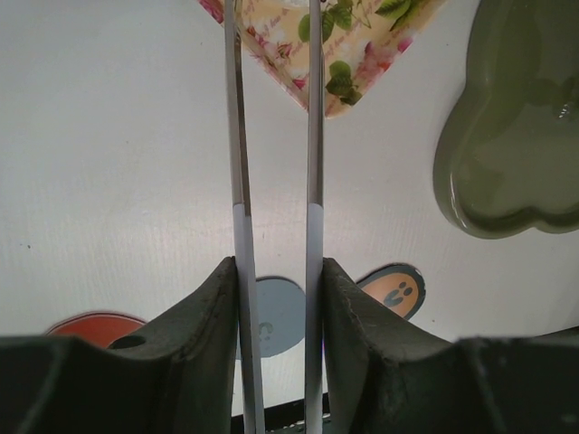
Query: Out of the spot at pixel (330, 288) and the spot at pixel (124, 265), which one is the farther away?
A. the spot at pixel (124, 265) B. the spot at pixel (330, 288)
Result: A
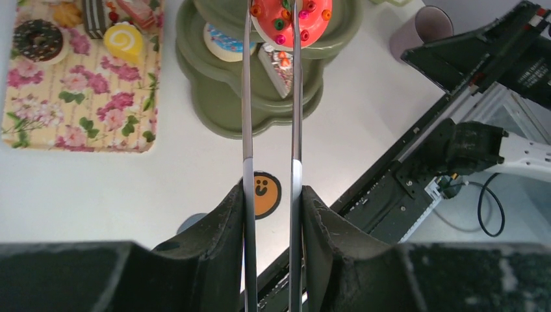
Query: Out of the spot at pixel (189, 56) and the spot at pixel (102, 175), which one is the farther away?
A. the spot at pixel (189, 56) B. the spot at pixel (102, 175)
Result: B
